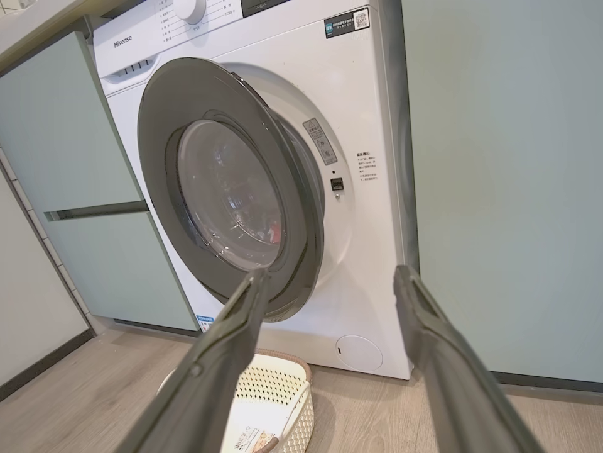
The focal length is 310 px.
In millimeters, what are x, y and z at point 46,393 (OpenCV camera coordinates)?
(-829, 543, 1027)

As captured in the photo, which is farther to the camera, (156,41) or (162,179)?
(162,179)

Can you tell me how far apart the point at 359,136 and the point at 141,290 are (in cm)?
86.8

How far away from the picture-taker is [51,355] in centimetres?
119.0

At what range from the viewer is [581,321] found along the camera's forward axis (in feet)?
1.55

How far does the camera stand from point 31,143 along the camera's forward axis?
0.92m

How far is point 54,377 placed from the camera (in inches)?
43.55

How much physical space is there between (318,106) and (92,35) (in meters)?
0.53

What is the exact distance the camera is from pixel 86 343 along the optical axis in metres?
1.27

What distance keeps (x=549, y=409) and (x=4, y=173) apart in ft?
5.49

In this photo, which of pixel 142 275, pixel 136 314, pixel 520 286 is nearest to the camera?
pixel 520 286

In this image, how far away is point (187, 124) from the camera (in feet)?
2.00

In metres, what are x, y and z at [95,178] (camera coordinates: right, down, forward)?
(-0.550, -0.129, 0.855)

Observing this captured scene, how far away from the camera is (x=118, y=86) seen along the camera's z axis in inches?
26.71

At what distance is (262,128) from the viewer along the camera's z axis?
46.2 centimetres

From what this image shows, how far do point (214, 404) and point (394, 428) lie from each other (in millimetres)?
696

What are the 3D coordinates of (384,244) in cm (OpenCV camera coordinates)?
(15.5, 3.3, 56.0)

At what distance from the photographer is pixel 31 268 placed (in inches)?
45.13

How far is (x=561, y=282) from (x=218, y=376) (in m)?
0.60

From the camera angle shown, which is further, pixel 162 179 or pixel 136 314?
pixel 136 314

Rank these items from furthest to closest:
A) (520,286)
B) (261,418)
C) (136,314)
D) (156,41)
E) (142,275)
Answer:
(136,314) → (142,275) → (261,418) → (156,41) → (520,286)

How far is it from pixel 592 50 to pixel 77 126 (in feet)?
3.36

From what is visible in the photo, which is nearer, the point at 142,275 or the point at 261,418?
the point at 261,418
